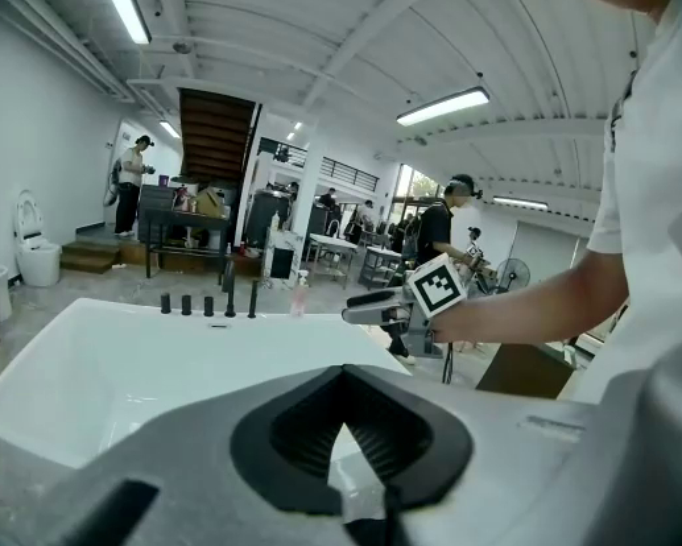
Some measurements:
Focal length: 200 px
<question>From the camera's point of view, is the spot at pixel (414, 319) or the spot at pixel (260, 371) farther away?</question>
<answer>spot at pixel (260, 371)</answer>
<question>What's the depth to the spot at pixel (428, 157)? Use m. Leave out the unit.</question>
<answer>3.60</answer>
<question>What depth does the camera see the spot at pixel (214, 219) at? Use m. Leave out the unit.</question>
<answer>2.12</answer>
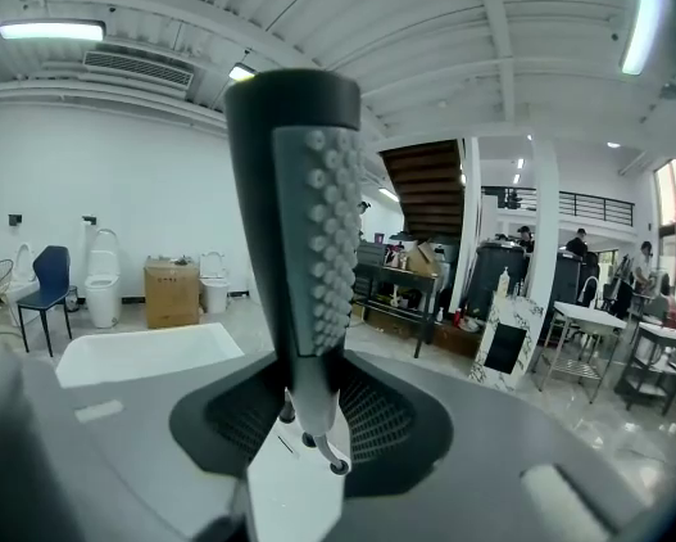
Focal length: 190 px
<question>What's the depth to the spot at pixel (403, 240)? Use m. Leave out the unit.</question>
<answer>3.46</answer>
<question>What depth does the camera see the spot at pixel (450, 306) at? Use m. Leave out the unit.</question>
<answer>2.37</answer>
